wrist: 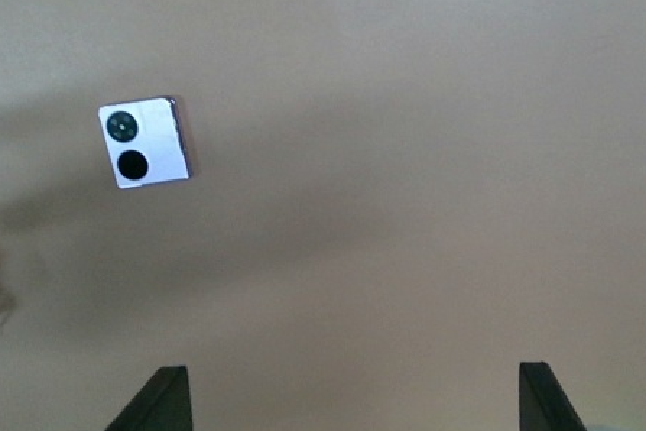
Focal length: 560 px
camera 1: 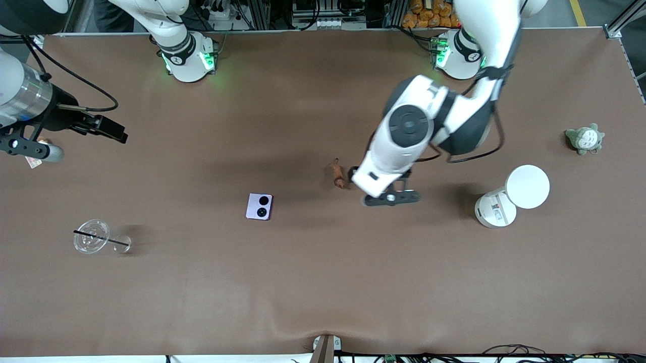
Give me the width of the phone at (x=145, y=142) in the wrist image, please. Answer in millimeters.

Close to 78 mm.

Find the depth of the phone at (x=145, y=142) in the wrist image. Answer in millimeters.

Its depth is about 553 mm.

